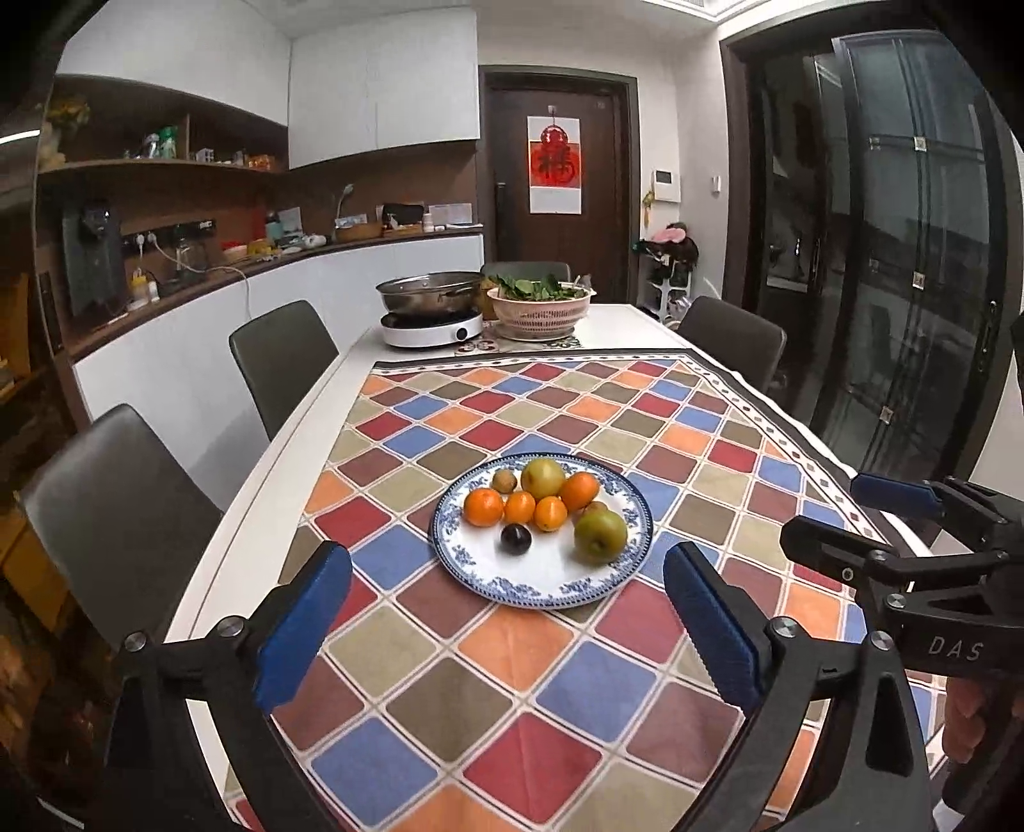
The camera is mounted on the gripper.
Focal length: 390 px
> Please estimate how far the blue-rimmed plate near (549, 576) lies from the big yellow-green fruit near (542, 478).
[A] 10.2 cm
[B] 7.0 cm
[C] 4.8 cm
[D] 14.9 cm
[A] 10.2 cm
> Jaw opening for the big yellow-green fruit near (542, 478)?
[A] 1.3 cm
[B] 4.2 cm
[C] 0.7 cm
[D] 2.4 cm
[B] 4.2 cm
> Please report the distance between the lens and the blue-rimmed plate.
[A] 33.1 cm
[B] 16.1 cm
[A] 33.1 cm
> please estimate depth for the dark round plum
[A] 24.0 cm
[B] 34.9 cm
[B] 34.9 cm
